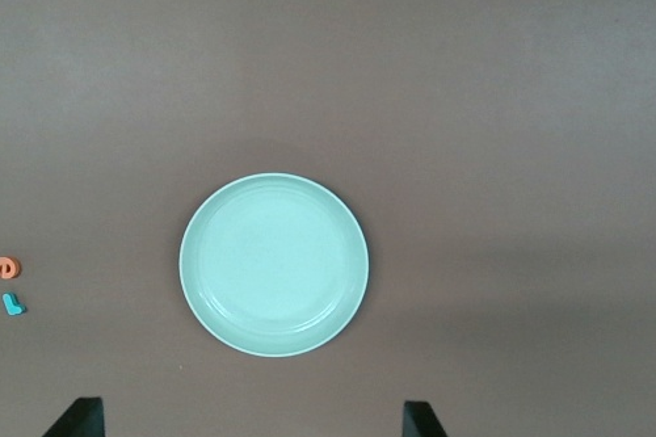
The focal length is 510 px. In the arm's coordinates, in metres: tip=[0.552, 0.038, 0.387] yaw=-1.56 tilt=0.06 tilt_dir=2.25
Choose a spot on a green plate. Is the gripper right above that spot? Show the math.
Green plate: at (274, 267)
Going straight down, the gripper lands at: (293, 229)
Error right in the image ≈ -0.021 m
Error up in the image ≈ -0.041 m
Image right, in the arm's axes = (cos(yaw), sin(yaw)) = (cos(-1.56), sin(-1.56)) = (0.011, -1.000)
Image up, in the arm's axes = (-sin(yaw), cos(yaw)) = (1.000, 0.011)
Move = error right × image right + error up × image up = -0.021 × (0.011, -1.000) + (-0.041) × (1.000, 0.011) = (-0.041, 0.021) m
Target = tip + move = (0.552, 0.038) + (-0.041, 0.021) = (0.511, 0.059) m
Length of the move = √((-0.041)² + 0.021²) = 0.046 m
Lined up (within 0.02 m)? 0.046 ≥ 0.02, so no
